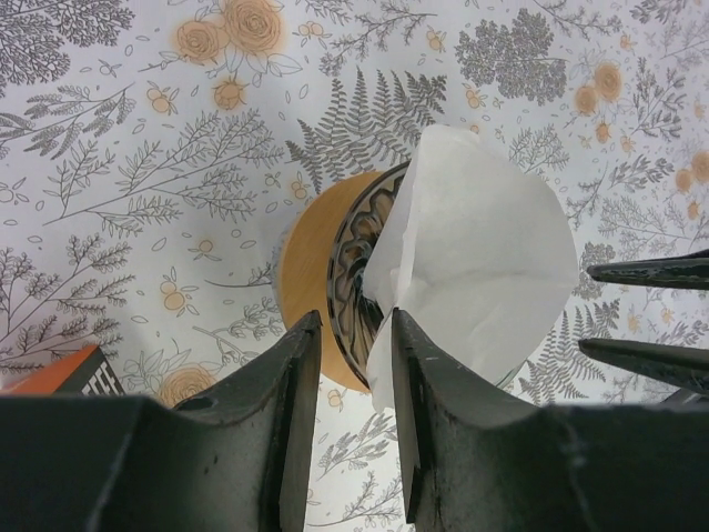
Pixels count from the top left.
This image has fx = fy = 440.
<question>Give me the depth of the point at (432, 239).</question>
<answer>Roughly 19.4 cm from the viewpoint.</answer>
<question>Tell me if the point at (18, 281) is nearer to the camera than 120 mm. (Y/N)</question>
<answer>N.</answer>
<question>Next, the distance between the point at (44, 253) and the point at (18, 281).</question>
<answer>Just about 2.1 cm.</answer>
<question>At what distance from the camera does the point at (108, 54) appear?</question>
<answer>Looks like 27.6 cm.</answer>
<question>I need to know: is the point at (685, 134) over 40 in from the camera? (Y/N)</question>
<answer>N.</answer>
